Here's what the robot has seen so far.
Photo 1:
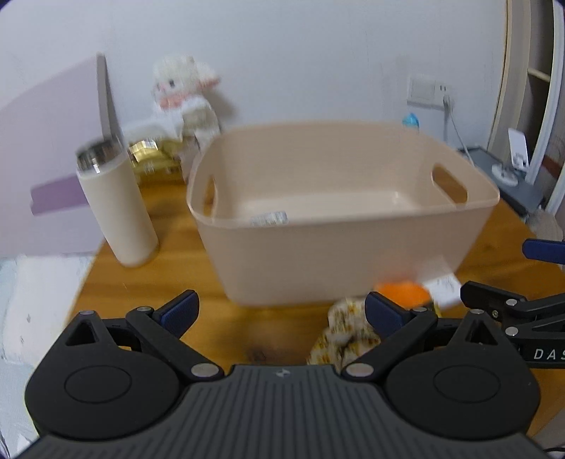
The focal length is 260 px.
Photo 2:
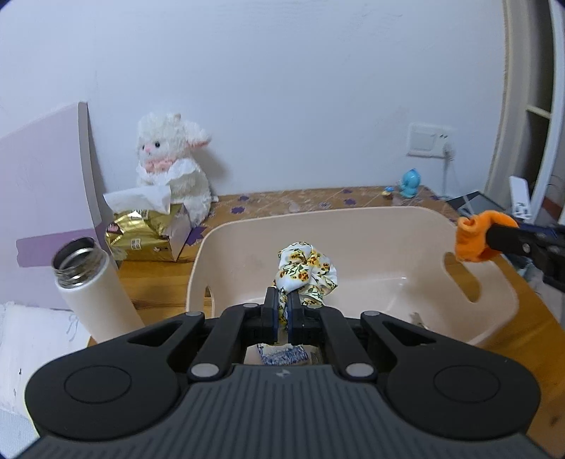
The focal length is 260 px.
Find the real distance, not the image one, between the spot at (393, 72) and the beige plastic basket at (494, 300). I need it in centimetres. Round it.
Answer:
Around 51cm.
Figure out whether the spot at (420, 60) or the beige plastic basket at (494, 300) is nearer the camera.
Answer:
The beige plastic basket at (494, 300).
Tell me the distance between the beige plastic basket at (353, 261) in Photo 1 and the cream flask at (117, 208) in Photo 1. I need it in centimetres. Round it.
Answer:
Around 23cm.
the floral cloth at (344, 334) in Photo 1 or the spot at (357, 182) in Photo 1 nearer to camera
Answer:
The floral cloth at (344, 334) in Photo 1.
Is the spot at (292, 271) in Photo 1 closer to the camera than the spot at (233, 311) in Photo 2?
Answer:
No.
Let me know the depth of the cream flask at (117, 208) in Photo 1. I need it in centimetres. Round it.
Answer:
Around 23cm.
